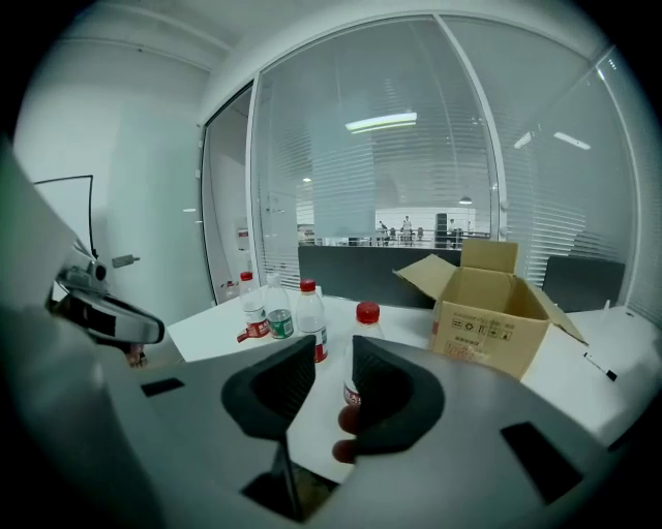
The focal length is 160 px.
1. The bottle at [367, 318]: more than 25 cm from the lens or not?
No.
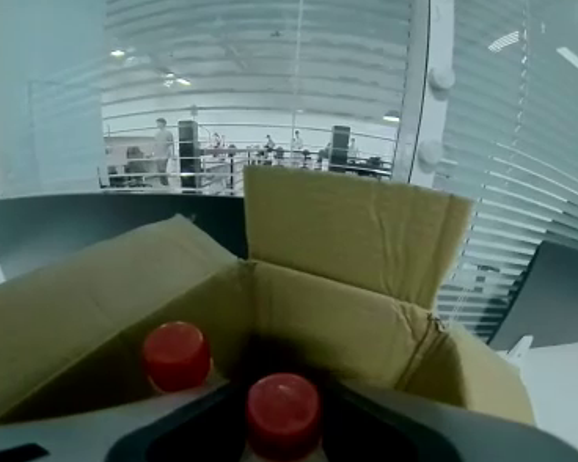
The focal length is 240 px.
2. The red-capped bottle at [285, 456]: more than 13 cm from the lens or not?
No.
